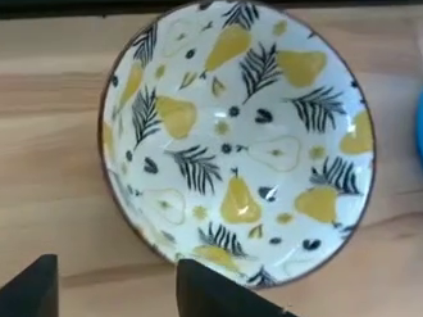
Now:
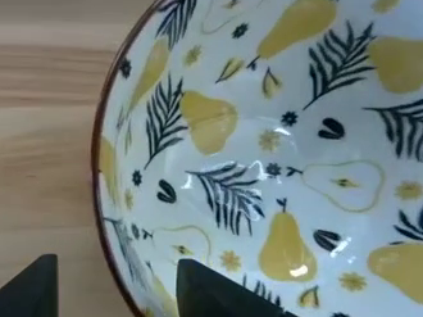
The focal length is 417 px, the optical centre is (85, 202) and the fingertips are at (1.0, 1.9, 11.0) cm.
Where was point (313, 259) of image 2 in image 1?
[258, 207]
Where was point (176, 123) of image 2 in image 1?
[154, 118]
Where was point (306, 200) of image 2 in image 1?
[251, 167]
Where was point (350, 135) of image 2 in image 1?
[276, 119]
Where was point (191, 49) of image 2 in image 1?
[158, 67]
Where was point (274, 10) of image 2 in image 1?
[210, 39]
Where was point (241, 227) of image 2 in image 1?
[206, 189]
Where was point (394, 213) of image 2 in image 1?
[308, 169]
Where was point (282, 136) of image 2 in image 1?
[231, 124]
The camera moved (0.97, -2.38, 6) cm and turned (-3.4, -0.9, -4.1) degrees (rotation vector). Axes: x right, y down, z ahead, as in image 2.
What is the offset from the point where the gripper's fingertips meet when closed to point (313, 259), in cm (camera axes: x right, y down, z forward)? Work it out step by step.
In image 1: (258, 207)
Lens distortion: small
Without the rotation = (258, 207) rotated by (3.4, 0.9, 4.1) degrees = (266, 195)
Parallax in y = 195 − 259 = -64 px
Pixels from centre = 195 − 202 = -7 px
Depth = (focal length × move down − pixels from centre × move ahead) ÷ parallax = (417 × (-2.38) − (-7) × 6) ÷ (-64) = (-992.46 − (-42)) ÷ (-64) = -950.46 ÷ (-64) = 14.9 cm
Right of the camera = (x − centre x) × depth ÷ focal length = (313 − 85) × 14.9 ÷ 417 = 8.1 cm
Down from the camera = (y − centre y) × depth ÷ focal length = (259 − 202) × 14.9 ÷ 417 = 2.0 cm
Offset = (right, down, depth) − fingertips = (8.1, 2.0, 14.9) − (1.0, 1.9, 11.0) = (7.1, 0.1, 3.9) cm
If I closed now, would that point be between the fingertips? no
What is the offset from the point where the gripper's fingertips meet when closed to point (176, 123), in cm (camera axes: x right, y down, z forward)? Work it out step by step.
In image 1: (154, 118)
Lens distortion: small
Without the rotation = (154, 118) rotated by (3.4, 0.9, 4.1) degrees = (169, 97)
Parallax in y = 97 − 123 = -26 px
Pixels from centre = 97 − 202 = -105 px
Depth = (focal length × move down − pixels from centre × move ahead) ÷ parallax = (417 × (-2.38) − (-105) × 6) ÷ (-26) = (-992.46 − (-630)) ÷ (-26) = -362.46 ÷ (-26) = 13.9 cm
Right of the camera = (x − centre x) × depth ÷ focal length = (176 − 85) × 13.9 ÷ 417 = 3.0 cm
Down from the camera = (y − centre y) × depth ÷ focal length = (123 − 202) × 13.9 ÷ 417 = -2.6 cm
Offset = (right, down, depth) − fingertips = (3.0, -2.6, 13.9) − (1.0, 1.9, 11.0) = (2.0, -4.5, 2.9) cm
If I closed now, would that point be between the fingertips? no
